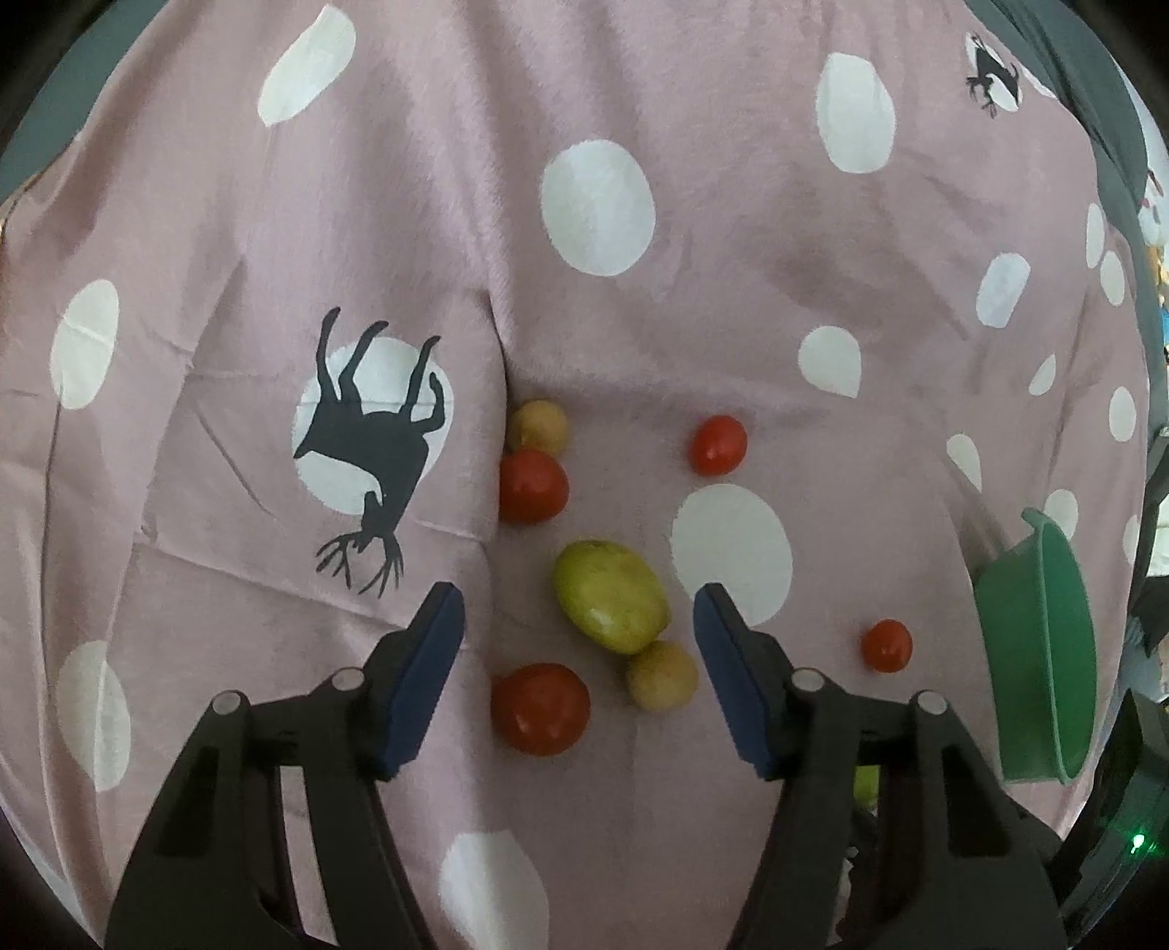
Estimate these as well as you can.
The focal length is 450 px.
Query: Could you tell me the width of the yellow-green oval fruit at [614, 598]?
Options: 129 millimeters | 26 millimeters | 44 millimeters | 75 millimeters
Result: 44 millimeters
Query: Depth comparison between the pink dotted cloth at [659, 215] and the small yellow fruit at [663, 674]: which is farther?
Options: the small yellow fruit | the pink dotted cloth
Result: the pink dotted cloth
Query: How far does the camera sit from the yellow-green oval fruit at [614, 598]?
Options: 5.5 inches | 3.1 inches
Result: 5.5 inches
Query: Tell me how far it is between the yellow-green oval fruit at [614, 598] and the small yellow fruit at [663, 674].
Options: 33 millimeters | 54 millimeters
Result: 33 millimeters
